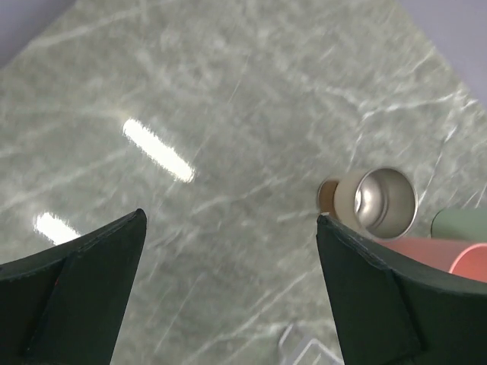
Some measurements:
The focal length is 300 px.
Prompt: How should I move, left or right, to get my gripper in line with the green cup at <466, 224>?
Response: right

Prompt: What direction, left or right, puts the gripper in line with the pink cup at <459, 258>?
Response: right

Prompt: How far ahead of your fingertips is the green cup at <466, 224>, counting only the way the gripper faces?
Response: 12.0cm

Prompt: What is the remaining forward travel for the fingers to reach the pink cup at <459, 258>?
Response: 3.9cm

